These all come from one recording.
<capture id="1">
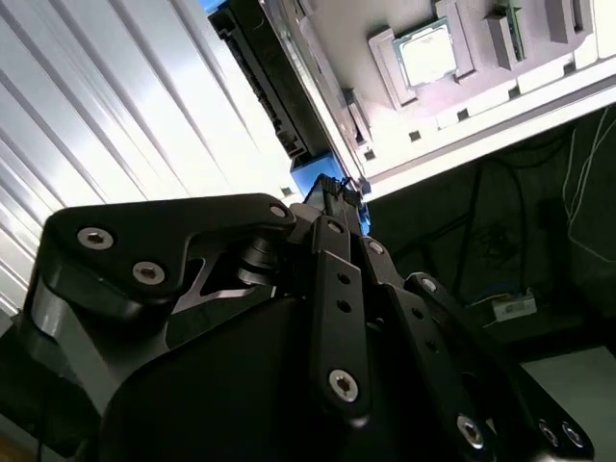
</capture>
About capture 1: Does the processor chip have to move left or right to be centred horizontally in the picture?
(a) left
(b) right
(a) left

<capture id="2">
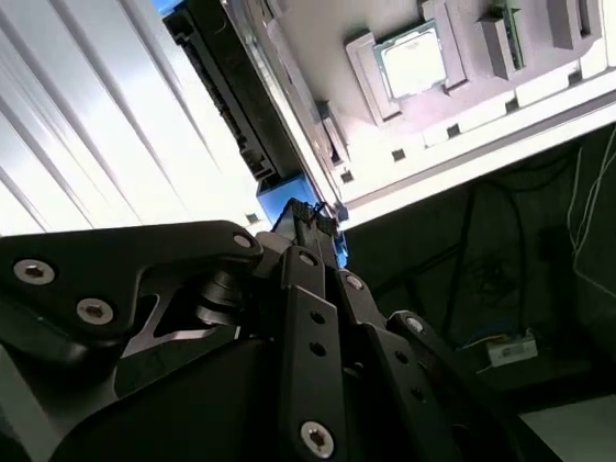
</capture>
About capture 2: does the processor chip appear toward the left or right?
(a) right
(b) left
(a) right

